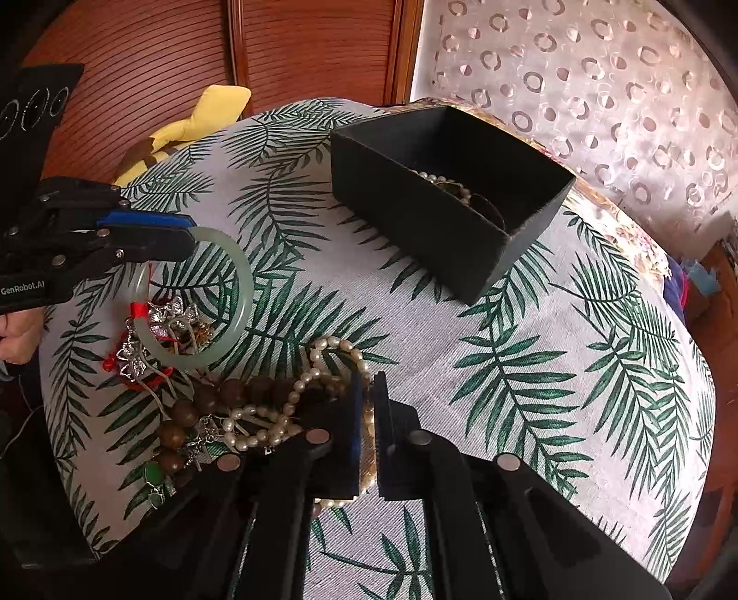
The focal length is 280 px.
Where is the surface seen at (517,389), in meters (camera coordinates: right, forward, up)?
(0.078, 0.129, -0.041)

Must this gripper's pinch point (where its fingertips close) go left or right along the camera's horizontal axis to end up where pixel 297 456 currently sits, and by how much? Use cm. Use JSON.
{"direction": "left", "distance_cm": 2.1}

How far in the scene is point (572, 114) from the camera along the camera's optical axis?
108.6 centimetres

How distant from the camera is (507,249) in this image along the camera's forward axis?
0.115 metres

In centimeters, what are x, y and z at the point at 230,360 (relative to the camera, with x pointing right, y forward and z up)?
(-7.0, 13.2, -2.5)

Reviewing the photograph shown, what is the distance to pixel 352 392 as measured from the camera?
105 millimetres

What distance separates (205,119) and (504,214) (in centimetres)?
58.9

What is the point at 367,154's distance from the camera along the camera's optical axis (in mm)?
140

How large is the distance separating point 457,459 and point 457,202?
102 millimetres

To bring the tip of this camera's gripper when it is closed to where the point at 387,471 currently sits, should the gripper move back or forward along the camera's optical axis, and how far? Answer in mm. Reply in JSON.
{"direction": "back", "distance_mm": 58}

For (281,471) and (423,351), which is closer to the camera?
(281,471)

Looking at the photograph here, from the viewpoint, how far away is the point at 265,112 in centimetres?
30.7

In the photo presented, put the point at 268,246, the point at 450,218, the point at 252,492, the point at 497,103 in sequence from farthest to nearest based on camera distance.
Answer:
the point at 497,103, the point at 268,246, the point at 450,218, the point at 252,492

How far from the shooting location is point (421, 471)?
71 mm

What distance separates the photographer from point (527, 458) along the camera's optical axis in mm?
111

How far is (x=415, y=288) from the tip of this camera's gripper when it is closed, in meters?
0.064

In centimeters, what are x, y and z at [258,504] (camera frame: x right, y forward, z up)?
(-2.5, 5.2, -4.5)

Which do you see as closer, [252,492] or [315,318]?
[252,492]

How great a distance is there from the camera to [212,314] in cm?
14.6

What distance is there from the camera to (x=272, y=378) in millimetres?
129

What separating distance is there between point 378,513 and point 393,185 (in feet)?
0.525

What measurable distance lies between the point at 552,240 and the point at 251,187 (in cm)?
25.6

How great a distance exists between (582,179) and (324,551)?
140.8 centimetres

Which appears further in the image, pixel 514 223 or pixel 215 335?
pixel 514 223

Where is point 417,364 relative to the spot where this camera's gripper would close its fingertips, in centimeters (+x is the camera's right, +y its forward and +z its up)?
(2.3, 0.7, 1.0)

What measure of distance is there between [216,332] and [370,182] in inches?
4.81

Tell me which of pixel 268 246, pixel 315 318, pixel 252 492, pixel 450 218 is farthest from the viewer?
pixel 268 246
